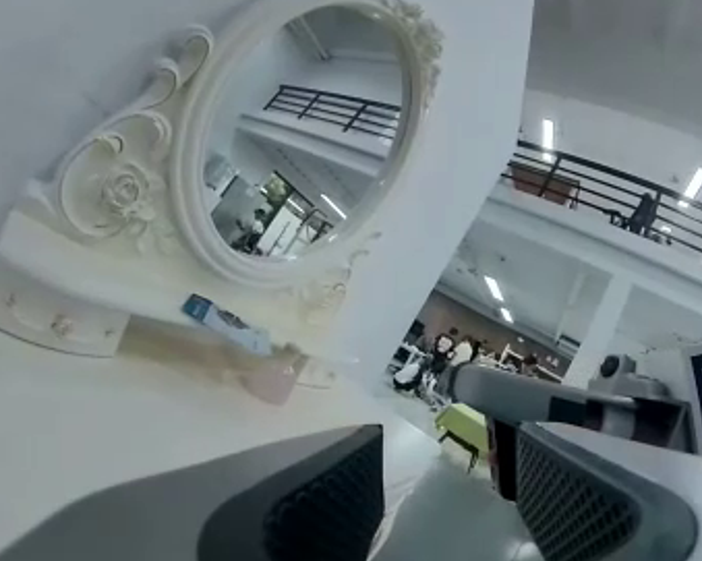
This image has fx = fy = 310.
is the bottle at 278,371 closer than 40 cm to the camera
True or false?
False.
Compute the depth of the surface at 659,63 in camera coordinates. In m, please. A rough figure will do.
About 2.23 m.
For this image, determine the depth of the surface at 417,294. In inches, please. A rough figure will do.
About 48 in.
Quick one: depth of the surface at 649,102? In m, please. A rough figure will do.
About 2.65 m.
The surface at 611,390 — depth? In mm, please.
About 147 mm.
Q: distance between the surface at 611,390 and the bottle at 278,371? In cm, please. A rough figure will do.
About 52 cm.
